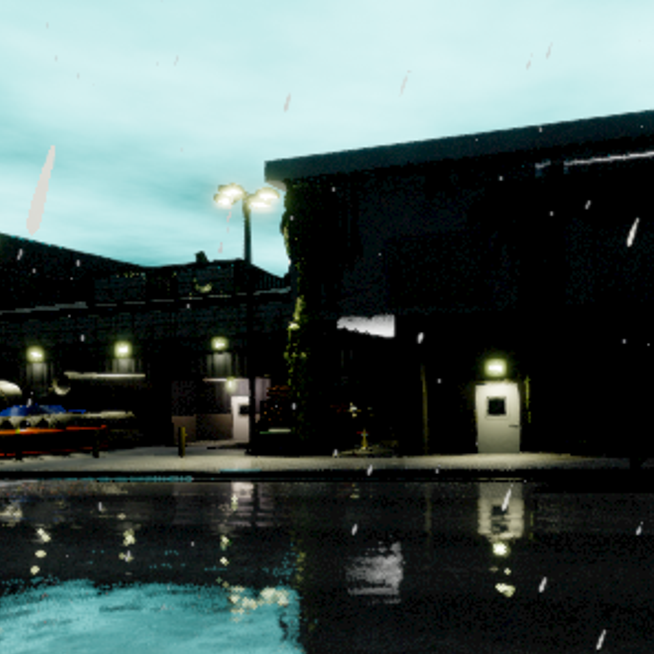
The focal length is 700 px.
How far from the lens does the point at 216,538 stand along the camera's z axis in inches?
492

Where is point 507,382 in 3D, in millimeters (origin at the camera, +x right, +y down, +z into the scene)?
(6220, 1908, 23147)

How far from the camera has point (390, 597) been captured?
7951 mm

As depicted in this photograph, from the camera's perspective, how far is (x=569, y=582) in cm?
792

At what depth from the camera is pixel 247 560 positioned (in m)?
10.6

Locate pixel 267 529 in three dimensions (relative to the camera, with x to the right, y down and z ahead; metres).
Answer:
(-0.97, 3.73, 13.03)

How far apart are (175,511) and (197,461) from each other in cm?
1060

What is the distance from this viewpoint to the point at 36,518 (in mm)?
16266

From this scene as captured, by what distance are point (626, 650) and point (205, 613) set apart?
4.59 metres

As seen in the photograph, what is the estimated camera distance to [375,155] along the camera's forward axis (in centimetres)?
2486

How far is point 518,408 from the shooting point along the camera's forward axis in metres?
22.9

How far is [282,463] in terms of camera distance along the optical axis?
78.0 feet

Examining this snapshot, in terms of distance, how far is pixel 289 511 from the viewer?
14952 mm

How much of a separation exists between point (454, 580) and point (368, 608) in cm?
143

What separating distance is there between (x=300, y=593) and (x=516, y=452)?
15895mm

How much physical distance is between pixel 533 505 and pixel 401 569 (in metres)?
5.54

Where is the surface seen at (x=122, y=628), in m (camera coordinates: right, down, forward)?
(-2.05, 3.19, 7.72)
